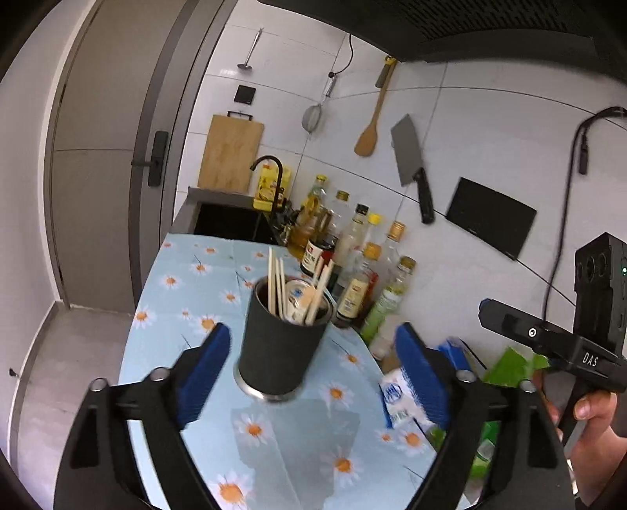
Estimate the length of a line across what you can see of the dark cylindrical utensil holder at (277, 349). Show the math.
Actual size ≈ 9.5 cm
Edge pixels: (244, 333), (315, 351)
Apparent size = √((315 - 244)² + (351 - 333)²) = 73 px
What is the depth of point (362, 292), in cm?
50.2
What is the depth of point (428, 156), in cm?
45.8
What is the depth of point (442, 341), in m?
0.396
